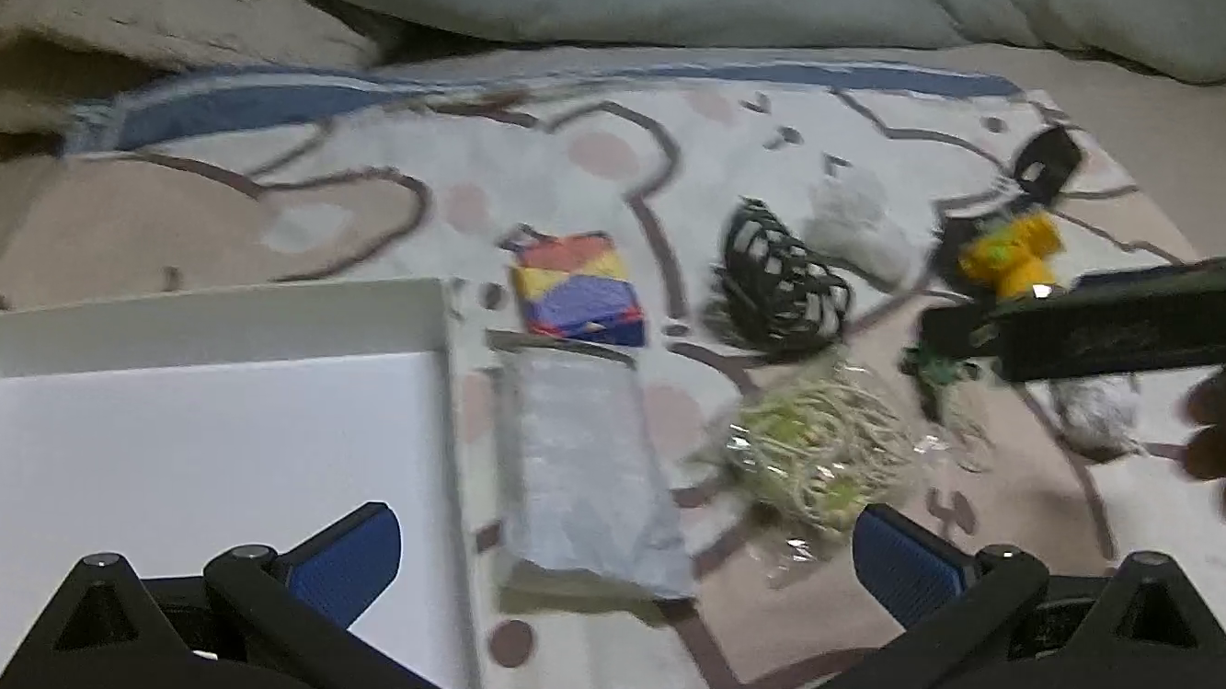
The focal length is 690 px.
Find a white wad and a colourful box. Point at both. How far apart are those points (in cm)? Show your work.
White wad: pixel (857, 222), depth ≈ 41.7 cm
Colourful box: pixel (578, 289), depth ≈ 38.3 cm
Difference in the image plane ≈ 18.1 cm
Depth difference = 41.7 - 38.3 = 3.4 cm
Total distance = sqrt(difference in the image plane^2 + depth difference^2) = sqrt(18.1^2 + 3.4^2) = 18.4 cm
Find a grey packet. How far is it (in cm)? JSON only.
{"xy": [582, 468], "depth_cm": 29.1}
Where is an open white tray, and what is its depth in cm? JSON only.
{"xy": [168, 414], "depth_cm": 30.7}
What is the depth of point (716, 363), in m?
0.365
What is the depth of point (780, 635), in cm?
25.9
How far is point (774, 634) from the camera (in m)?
0.259
